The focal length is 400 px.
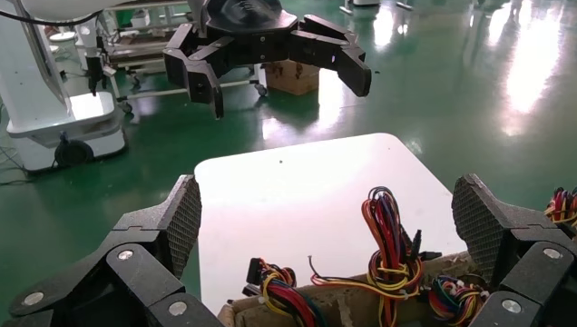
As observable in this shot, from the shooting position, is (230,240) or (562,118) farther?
(562,118)

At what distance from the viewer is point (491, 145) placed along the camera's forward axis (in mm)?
2188

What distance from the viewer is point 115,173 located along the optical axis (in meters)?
2.089

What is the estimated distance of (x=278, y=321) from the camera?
347mm

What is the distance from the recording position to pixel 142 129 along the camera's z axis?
248.9 cm

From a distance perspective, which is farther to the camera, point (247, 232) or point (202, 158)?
point (202, 158)

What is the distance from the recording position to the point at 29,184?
204.3 centimetres

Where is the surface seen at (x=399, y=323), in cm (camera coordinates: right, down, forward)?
(11.1, 16.0, 38.9)

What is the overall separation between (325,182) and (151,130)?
1.831 m

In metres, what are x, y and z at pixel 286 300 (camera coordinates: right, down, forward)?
(-0.002, 0.115, 0.331)

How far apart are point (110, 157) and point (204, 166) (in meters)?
1.448

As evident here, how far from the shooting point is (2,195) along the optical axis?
1982 mm

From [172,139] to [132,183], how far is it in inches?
17.68

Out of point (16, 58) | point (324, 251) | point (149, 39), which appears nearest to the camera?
point (324, 251)

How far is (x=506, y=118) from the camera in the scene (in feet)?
8.007

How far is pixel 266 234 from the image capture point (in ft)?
2.586

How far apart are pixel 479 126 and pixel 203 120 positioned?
171.7cm

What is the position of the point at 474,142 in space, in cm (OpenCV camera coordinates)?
(106.1, -12.1, 221.8)

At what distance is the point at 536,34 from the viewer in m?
3.896

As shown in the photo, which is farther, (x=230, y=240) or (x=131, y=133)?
(x=131, y=133)

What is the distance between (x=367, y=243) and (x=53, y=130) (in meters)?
1.865

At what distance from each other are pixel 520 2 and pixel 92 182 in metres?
5.483

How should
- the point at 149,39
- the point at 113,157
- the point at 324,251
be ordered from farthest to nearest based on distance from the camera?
the point at 149,39
the point at 113,157
the point at 324,251
